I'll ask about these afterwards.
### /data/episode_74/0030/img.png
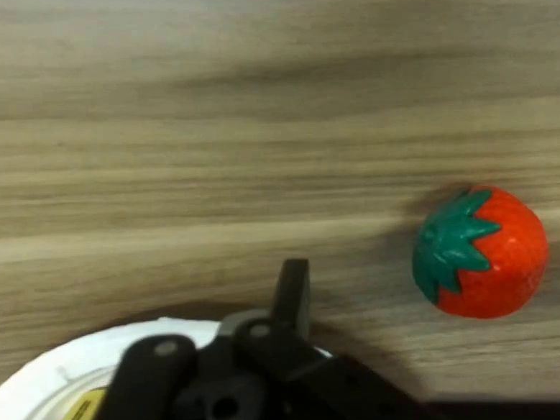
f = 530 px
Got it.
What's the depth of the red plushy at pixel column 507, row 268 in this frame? approx. 0.154 m
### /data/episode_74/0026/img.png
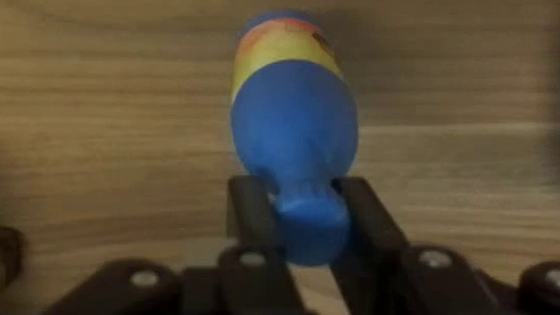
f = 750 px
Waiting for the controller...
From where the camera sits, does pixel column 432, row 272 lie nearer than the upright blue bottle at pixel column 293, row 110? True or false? true
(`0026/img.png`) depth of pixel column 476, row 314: approx. 0.111 m
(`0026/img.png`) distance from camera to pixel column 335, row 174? approx. 0.180 m
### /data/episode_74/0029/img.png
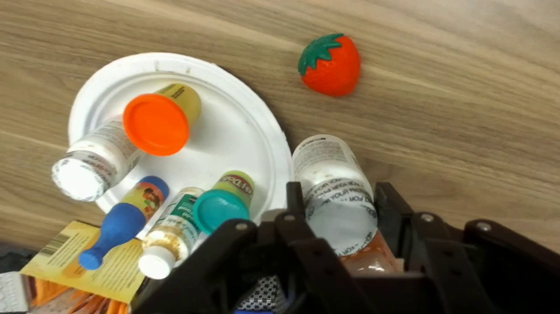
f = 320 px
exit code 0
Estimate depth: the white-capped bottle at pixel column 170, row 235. approx. 0.272 m
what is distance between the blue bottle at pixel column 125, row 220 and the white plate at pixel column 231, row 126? approx. 0.124 m
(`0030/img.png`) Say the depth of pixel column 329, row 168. approx. 0.191 m
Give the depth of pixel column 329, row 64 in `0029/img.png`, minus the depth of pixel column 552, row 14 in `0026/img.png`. -0.052 m
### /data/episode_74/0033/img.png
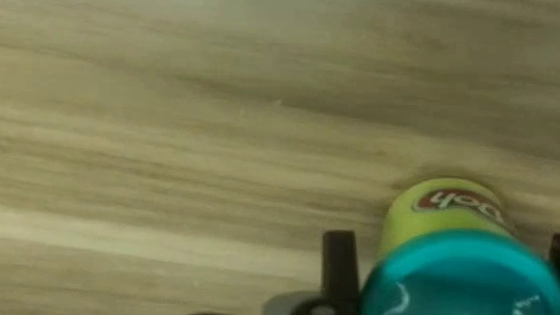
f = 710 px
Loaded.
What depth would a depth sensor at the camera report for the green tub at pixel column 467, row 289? approx. 0.150 m
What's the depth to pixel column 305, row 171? approx. 0.209 m
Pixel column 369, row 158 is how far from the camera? approx. 0.204 m
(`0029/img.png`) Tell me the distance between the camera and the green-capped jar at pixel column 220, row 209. approx. 0.280 m
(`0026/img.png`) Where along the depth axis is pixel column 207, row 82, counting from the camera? approx. 0.300 m
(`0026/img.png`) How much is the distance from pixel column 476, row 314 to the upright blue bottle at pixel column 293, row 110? approx. 0.084 m
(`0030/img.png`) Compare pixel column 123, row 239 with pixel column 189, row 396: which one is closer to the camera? pixel column 189, row 396
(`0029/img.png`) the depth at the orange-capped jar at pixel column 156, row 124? approx. 0.249 m
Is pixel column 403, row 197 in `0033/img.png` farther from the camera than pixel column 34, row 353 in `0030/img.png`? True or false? false
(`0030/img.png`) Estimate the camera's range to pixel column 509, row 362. approx. 0.220 m
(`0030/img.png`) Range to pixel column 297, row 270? approx. 0.147 m
